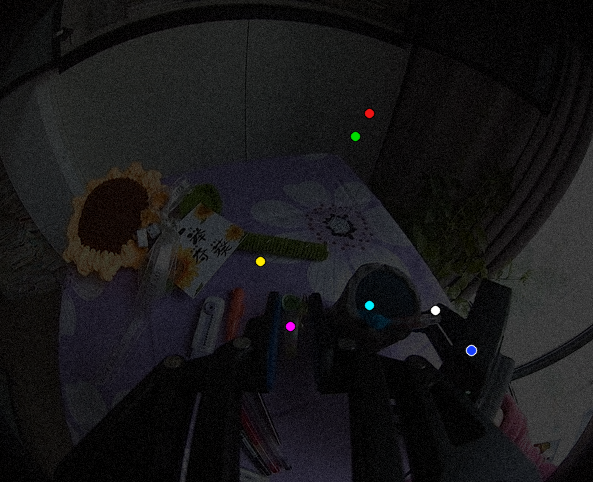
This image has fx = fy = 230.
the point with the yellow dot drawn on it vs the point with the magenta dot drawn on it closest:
The point with the magenta dot drawn on it.
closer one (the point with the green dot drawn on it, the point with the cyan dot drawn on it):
The point with the cyan dot drawn on it.
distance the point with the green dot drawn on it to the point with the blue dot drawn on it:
31.3 inches.
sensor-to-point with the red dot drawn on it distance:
26.5 inches.
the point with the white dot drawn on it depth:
8.0 inches.
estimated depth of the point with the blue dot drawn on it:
3.2 inches.
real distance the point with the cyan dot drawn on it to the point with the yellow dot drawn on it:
5.9 inches.
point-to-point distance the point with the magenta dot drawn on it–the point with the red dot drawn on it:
30.9 inches.
